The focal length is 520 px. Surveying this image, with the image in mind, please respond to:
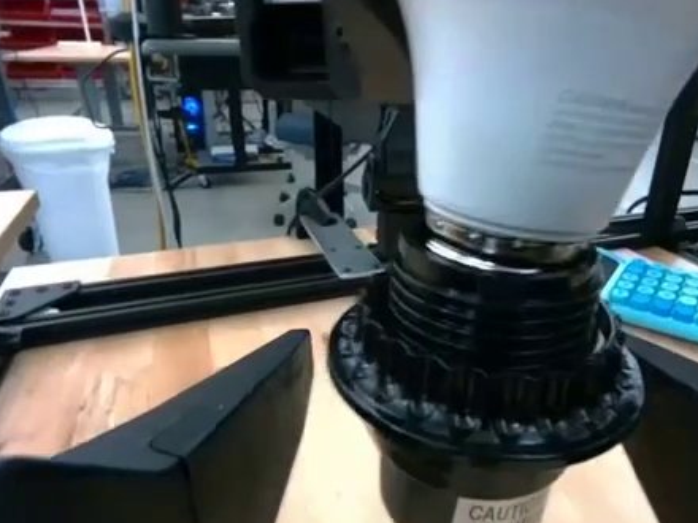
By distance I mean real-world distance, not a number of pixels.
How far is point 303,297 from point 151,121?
1.497 feet

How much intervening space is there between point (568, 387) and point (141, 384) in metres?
0.398

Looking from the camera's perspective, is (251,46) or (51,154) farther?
(51,154)

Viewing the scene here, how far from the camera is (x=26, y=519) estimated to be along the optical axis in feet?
0.133

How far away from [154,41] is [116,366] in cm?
49.0

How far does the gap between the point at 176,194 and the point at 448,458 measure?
3422 millimetres

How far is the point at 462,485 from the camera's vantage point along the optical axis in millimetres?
72

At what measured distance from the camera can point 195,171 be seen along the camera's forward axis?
344.7cm

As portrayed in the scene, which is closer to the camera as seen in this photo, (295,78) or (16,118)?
(295,78)

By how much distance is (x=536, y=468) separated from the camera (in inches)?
2.58

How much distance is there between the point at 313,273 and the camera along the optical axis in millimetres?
557

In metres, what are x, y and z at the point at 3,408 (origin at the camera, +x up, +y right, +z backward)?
(-0.104, -0.242, -0.392)

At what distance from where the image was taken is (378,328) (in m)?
0.076

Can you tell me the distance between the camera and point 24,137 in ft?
6.633

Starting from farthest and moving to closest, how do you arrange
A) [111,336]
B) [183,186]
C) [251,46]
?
[183,186] > [111,336] > [251,46]

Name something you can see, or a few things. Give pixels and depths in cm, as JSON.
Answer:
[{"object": "socket", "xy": [494, 338], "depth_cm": 6.7}]

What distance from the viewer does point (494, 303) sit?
65mm

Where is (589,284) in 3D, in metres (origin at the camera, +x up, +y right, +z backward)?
(-0.003, 0.034, -0.069)
